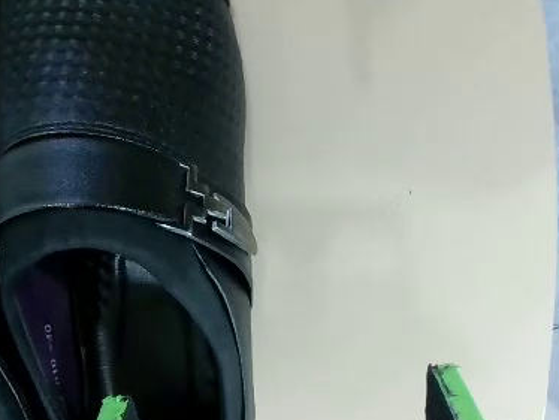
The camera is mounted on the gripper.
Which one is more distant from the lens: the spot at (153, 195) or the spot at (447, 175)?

The spot at (447, 175)

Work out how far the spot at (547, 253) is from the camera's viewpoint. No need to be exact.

255 millimetres

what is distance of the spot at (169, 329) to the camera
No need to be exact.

158 millimetres

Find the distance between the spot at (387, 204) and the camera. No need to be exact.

239 millimetres

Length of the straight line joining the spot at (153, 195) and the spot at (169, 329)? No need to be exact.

42 millimetres

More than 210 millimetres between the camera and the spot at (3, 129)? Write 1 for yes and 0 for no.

0

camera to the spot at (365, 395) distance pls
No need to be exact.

259 millimetres

